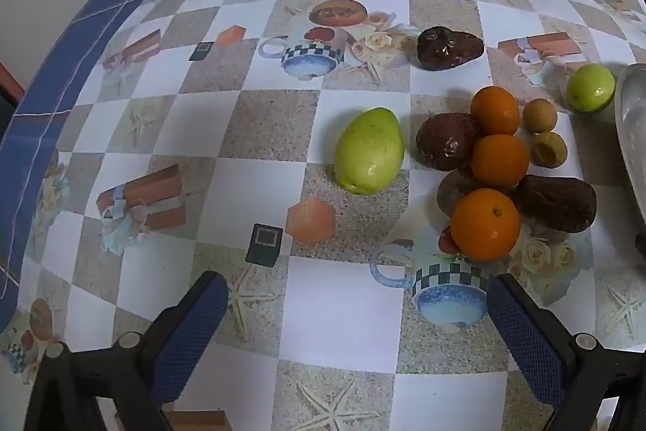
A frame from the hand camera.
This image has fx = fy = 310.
**Question:** Which way does the orange @ x=486, y=224 slide in the picture if it's pulled away from the green mango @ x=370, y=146, left or right?
**Answer:** Right

**Question:** Which direction, right or left, is a sideways-moving arm going if it passes over the green mango before the orange @ x=486, y=224?
**Answer:** Right

**Question:** If the items were listed from top to bottom as they appear in the image, would the green mango come after the orange @ x=486, y=224?
**Answer:** No

